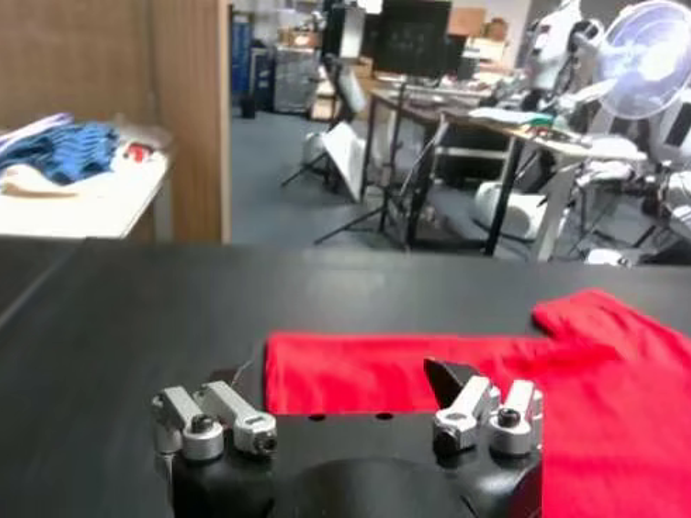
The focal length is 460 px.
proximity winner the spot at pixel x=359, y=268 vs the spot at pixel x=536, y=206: The spot at pixel x=359, y=268.
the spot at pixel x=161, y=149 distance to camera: 39.4 inches.
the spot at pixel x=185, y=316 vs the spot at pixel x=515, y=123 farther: The spot at pixel x=515, y=123.
